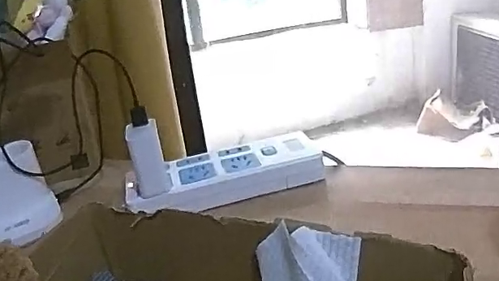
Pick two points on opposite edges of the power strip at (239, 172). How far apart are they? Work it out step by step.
True size ≈ 18.5 cm
Opposite edges: (126, 201), (320, 152)
Apparent size = √((320 − 126)² + (201 − 152)²) = 200 px
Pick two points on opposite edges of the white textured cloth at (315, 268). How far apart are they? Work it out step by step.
True size ≈ 5.5 cm
Opposite edges: (260, 268), (357, 268)
Apparent size = 357 − 260 = 97 px
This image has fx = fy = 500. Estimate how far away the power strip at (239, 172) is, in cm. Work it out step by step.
Distance from the camera = focal length × true size ÷ apparent size = 500 × 18.5 ÷ 200 = 46.2 cm
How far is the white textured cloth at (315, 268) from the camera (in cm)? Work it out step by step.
Distance from the camera = focal length × true size ÷ apparent size = 500 × 5.5 ÷ 97 = 28.4 cm
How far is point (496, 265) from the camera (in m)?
0.341
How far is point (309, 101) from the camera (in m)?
2.434
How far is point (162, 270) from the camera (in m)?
0.329
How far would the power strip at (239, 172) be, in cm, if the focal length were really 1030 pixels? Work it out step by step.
Distance from the camera = focal length × true size ÷ apparent size = 1030 × 18.5 ÷ 200 = 95.3 cm
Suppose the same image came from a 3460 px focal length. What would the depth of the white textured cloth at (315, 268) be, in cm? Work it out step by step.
Distance from the camera = focal length × true size ÷ apparent size = 3460 × 5.5 ÷ 97 = 196.2 cm
